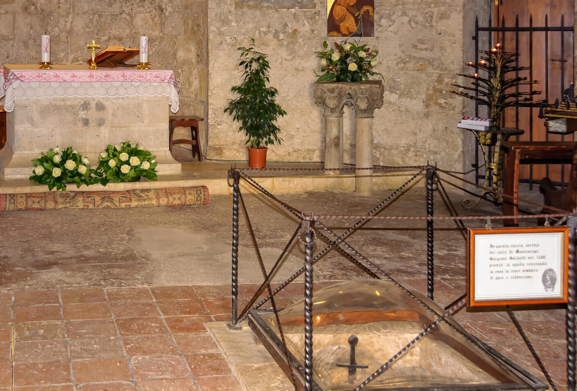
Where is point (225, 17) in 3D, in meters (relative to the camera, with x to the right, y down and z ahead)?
(-0.80, -2.26, 10.37)

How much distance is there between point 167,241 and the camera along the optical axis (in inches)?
264

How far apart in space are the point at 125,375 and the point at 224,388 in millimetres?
490

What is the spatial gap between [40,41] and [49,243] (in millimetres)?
6226

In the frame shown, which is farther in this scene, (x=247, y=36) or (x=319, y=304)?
(x=247, y=36)

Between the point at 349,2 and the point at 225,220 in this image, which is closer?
the point at 225,220

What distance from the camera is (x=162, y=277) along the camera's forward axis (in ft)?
18.4

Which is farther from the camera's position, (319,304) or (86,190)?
(86,190)

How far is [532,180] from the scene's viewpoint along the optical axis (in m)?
9.83

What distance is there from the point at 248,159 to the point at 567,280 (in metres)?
7.27

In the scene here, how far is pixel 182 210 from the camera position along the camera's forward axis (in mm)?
8055

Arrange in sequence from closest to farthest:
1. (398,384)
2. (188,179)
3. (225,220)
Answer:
(398,384) < (225,220) < (188,179)

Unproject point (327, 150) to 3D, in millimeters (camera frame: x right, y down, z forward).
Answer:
(446, -509, 9359)

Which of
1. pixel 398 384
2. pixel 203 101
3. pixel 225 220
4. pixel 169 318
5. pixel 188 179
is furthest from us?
pixel 203 101

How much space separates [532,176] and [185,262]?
5.67 metres

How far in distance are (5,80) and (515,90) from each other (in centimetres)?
616

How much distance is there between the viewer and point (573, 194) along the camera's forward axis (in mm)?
5162

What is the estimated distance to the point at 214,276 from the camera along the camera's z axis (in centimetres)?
567

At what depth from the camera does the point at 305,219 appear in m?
3.29

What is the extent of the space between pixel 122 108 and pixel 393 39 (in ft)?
11.3

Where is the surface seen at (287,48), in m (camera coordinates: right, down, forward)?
(-0.01, -1.86, 10.38)

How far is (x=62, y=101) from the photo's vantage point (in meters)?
8.92

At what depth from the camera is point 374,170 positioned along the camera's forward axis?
383 inches
